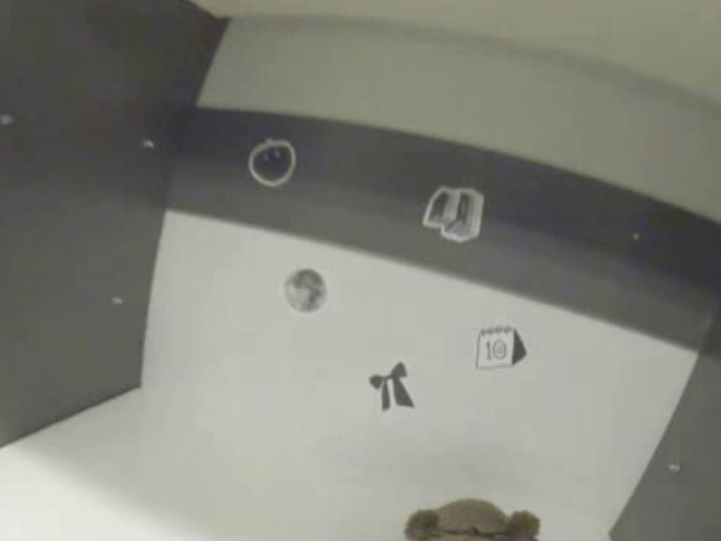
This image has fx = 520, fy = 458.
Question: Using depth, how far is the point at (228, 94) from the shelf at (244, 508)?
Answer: 0.396 meters

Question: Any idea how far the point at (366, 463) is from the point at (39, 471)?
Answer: 0.281 meters

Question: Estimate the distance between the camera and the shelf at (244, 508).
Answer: 0.317 meters

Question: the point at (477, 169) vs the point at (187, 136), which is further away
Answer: The point at (187, 136)

